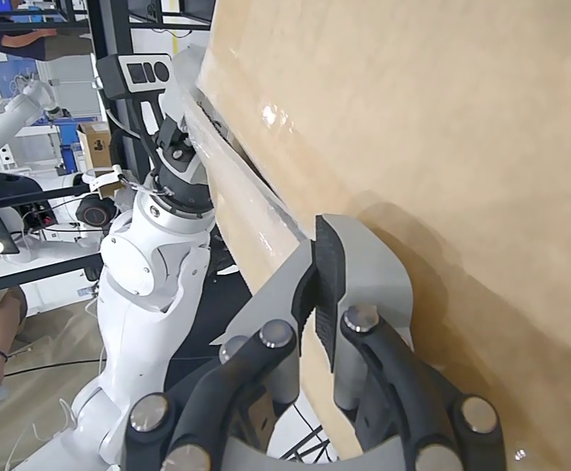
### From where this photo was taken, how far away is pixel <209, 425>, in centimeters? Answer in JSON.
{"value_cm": 6.9}

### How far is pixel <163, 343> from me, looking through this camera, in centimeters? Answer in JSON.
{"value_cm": 41.0}

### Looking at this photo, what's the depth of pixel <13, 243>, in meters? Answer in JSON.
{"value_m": 1.335}

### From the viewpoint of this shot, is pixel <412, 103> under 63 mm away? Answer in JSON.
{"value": false}

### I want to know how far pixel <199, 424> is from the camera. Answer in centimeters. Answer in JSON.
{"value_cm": 6.9}

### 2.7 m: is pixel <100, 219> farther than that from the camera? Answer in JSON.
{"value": false}

